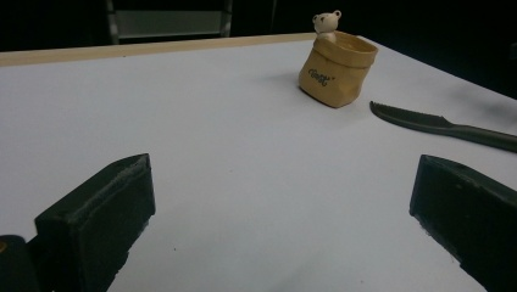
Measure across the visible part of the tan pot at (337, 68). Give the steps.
Actual span ≈ 7.4 cm
Opposite edges: (312, 49), (367, 73)
Span in pixels = √((367 - 312)² + (73 - 49)²) = 60 px
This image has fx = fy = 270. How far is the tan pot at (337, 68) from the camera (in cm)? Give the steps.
Distance = focal length · actual span / span in pixels = 270 · 7.4 / 60 = 33.3 cm
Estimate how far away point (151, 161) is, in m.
0.224
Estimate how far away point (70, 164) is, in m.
0.205
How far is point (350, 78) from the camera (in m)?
0.324
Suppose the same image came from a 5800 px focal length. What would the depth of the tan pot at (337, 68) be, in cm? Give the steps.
Distance = focal length · actual span / span in pixels = 5800 · 7.4 / 60 = 715.3 cm
